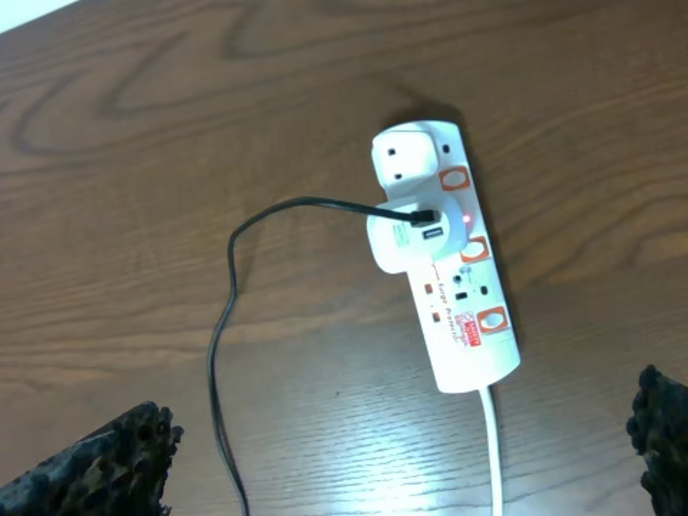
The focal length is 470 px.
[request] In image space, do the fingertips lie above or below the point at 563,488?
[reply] Above
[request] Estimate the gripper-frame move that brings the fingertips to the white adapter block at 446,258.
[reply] 0.046 m to the right, 0.075 m down, 0.244 m forward
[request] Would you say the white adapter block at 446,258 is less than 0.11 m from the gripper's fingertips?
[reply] No
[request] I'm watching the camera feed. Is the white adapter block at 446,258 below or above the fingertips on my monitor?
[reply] Above
